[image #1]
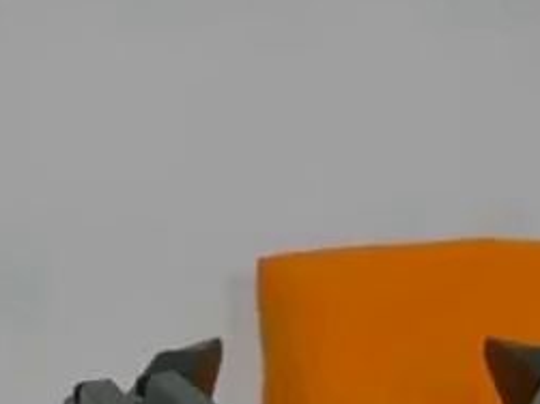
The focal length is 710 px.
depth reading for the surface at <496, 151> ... 40.5 cm
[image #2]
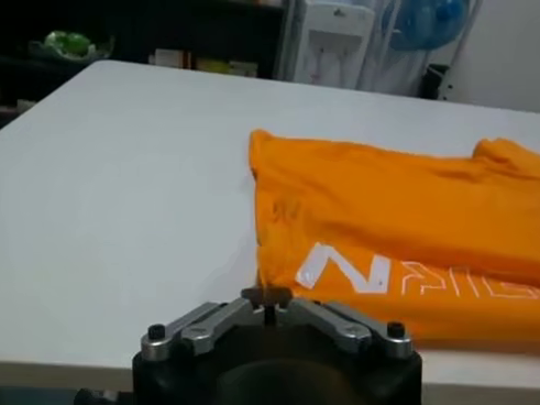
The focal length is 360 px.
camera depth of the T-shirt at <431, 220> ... 35.4 cm
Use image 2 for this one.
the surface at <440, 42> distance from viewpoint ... 156.9 cm
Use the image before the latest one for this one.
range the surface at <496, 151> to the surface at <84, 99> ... 23.3 cm
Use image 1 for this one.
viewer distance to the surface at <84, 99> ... 39.1 cm
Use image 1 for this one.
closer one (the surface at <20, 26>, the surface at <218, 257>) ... The surface at <218, 257>
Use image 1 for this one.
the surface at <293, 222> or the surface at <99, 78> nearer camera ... The surface at <293, 222>
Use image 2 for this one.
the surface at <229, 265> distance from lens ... 26.3 cm
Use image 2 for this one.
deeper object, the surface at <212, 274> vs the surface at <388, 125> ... The surface at <388, 125>
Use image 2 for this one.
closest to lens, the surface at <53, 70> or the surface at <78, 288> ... The surface at <78, 288>
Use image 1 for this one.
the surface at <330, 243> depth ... 34.0 cm
